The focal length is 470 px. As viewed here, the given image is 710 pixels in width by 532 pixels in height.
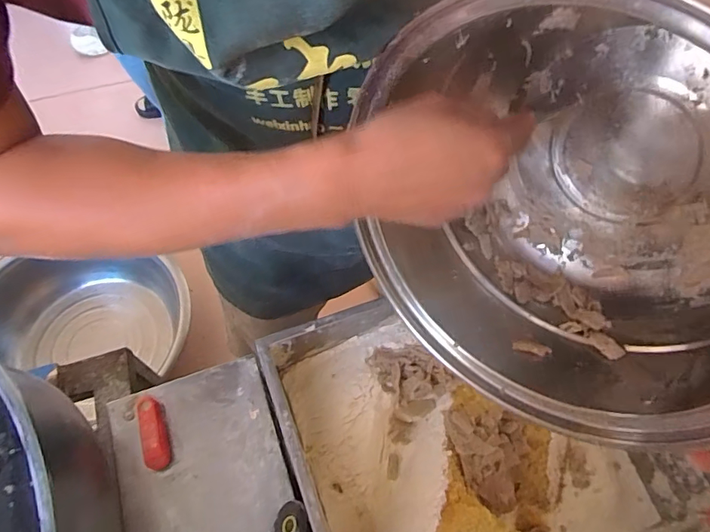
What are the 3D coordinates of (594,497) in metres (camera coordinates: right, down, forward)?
(0.279, 0.271, 0.557)

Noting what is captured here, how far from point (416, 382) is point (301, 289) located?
0.634 feet

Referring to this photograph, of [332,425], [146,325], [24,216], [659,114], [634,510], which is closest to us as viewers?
[24,216]

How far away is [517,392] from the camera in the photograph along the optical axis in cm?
37.2

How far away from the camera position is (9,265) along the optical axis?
120.9 cm

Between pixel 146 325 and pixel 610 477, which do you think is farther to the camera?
pixel 146 325

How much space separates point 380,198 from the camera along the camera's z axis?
0.283m

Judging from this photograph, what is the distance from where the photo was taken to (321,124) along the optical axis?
370mm

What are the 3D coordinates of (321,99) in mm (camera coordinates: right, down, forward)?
(-26, -125, 354)

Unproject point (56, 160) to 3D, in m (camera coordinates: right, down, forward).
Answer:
(-0.167, -0.060, 0.263)

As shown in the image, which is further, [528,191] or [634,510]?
[634,510]

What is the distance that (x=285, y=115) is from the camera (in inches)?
14.40

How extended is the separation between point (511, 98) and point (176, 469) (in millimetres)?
475

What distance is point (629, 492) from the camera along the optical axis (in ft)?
1.916

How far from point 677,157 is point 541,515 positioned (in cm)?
40.8

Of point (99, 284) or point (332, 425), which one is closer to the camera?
point (332, 425)

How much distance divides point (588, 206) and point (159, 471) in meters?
0.480

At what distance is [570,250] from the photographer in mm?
446

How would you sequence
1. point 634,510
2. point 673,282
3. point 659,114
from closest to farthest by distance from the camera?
1. point 659,114
2. point 673,282
3. point 634,510

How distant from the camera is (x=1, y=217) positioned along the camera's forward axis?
0.269 m

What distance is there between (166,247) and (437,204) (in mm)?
164

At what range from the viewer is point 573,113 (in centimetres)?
38.9

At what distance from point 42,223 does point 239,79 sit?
0.461 ft
